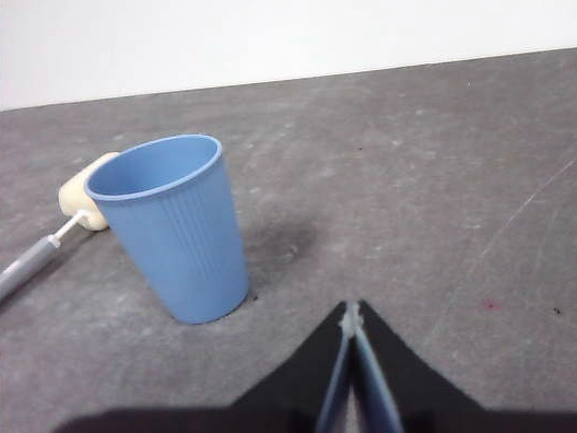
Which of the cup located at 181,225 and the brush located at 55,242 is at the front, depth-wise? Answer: the cup
